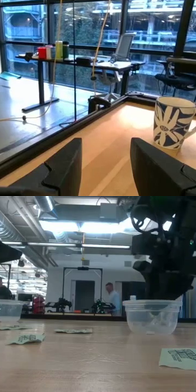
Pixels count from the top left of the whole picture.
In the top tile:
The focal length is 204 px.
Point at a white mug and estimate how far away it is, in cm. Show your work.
Location: (171, 123)
Opposite edges: (179, 148), (181, 99)
Size in the image = √((181 - 179)² + (148 - 99)²) = 49 px
True size ≈ 11.8 cm
Distance = focal length · true size / size in the image = 204 · 11.8 / 49 = 49.1 cm
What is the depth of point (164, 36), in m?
2.989
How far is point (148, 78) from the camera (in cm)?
325.6
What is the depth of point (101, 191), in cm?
34.5
